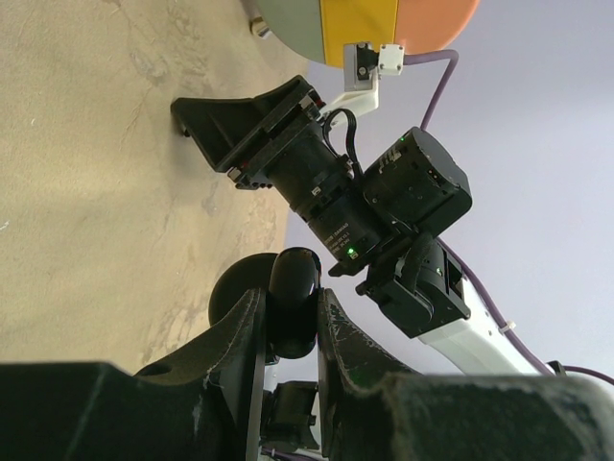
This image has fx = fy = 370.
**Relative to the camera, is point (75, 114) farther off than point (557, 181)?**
No.

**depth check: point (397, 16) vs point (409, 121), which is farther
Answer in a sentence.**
Point (409, 121) is more distant.

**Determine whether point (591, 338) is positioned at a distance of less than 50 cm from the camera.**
No.

